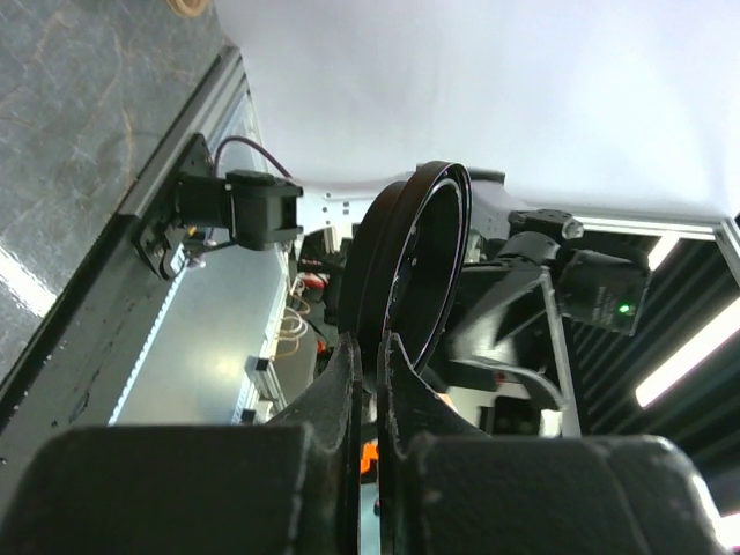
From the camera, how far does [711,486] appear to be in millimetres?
2285

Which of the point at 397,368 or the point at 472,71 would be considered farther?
the point at 472,71

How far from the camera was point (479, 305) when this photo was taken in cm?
24.8

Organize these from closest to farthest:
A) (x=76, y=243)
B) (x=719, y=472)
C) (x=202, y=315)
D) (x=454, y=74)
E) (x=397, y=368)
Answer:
(x=397, y=368), (x=76, y=243), (x=202, y=315), (x=454, y=74), (x=719, y=472)

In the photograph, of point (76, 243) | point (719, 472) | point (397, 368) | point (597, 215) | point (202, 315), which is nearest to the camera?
point (397, 368)

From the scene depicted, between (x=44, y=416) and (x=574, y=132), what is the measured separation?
837 mm

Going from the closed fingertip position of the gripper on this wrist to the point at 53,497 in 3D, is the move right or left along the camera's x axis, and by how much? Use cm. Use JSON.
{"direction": "left", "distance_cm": 2.0}

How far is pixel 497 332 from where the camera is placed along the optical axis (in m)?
0.253

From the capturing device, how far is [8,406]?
34.1cm

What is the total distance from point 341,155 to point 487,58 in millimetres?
316

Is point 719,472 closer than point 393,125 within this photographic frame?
No

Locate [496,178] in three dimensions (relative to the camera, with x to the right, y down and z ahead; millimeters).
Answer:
(169, -142, 638)

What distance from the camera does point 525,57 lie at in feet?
2.261

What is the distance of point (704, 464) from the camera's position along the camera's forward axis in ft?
7.680

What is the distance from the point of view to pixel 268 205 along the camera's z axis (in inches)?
19.96

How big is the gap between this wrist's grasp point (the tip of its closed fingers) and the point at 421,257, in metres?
0.066

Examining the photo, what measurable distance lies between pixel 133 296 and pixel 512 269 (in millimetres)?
402

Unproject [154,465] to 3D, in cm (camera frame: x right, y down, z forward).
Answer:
(-1.6, 1.3, 3.2)

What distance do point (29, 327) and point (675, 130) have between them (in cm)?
93.9

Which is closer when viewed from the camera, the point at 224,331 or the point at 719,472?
the point at 224,331

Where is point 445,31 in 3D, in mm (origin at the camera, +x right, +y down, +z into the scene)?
(103, -368, 670)

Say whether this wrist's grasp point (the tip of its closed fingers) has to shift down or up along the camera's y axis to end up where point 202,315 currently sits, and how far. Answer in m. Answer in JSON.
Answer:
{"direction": "down", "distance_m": 0.034}

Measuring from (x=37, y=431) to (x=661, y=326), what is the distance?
3147mm

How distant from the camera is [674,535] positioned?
1.13 inches

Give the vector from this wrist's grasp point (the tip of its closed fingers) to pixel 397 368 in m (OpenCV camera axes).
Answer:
(0.006, 0.002, -0.046)

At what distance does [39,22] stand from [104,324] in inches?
10.18

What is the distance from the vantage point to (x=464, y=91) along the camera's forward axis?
29.38 inches
